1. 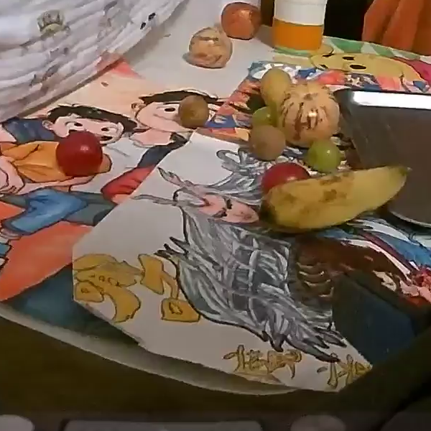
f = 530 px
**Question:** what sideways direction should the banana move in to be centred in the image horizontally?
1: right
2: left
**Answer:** 2

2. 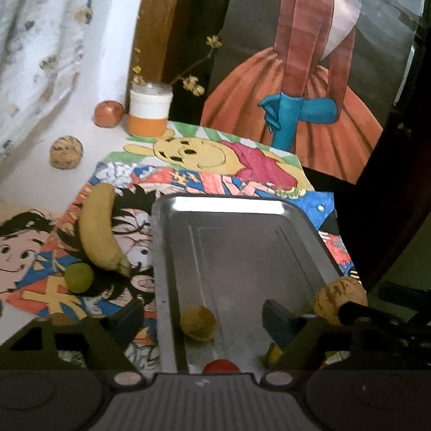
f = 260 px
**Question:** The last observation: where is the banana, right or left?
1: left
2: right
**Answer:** 1

